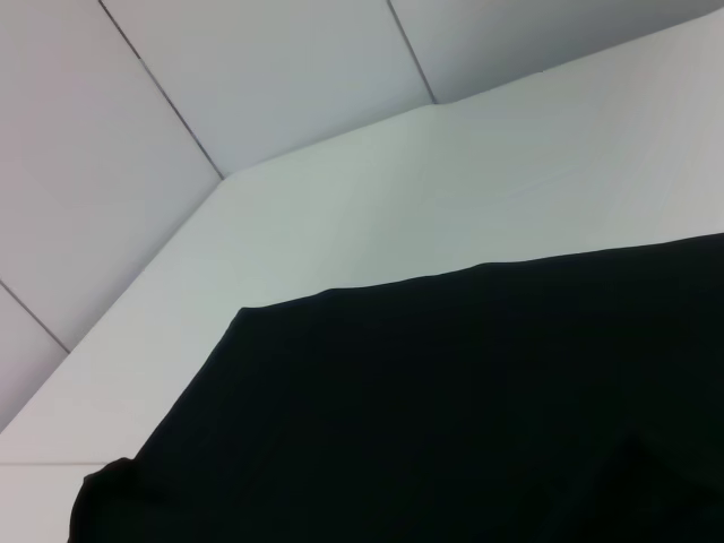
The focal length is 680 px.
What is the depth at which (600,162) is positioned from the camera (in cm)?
60.6

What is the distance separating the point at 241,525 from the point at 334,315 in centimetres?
21.1

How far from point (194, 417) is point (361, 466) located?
21.0 cm

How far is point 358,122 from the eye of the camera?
984mm

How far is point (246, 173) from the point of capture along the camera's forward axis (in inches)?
42.95

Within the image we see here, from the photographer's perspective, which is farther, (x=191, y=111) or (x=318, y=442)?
(x=191, y=111)

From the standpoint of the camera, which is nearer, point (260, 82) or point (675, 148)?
point (675, 148)

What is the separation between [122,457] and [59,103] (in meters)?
0.519

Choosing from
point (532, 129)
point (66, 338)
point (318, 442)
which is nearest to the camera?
point (318, 442)

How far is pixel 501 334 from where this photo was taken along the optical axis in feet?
1.593

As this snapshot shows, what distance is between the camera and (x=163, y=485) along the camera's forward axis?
0.543m

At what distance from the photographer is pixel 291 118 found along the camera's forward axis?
1.008 m

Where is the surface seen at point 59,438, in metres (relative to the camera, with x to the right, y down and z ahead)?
(-0.313, 0.168, 0.701)

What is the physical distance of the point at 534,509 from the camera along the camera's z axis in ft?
1.186

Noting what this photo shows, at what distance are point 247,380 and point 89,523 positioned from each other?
16.3 centimetres

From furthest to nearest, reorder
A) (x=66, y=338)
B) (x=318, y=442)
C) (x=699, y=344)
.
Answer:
1. (x=66, y=338)
2. (x=318, y=442)
3. (x=699, y=344)

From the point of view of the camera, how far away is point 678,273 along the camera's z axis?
44.7 centimetres

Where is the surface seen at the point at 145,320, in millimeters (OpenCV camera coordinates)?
(-270, 58, 832)

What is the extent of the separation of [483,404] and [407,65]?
0.584 metres

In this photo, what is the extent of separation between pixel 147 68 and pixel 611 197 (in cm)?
72.9

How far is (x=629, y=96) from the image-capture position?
2.208 ft

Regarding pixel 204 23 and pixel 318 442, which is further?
pixel 204 23

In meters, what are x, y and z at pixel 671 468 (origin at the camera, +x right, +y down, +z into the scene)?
(0.148, 0.096, 0.340)
